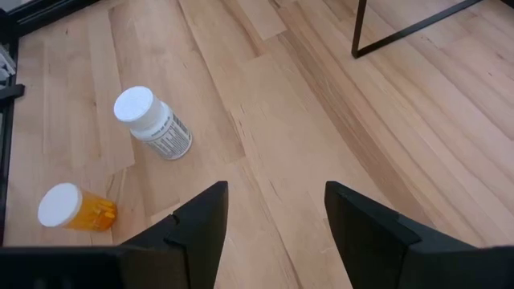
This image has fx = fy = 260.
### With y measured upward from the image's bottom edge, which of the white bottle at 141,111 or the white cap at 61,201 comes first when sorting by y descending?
The white bottle

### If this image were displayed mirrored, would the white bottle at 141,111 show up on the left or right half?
Right

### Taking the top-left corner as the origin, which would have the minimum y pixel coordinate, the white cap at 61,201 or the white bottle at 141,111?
The white bottle

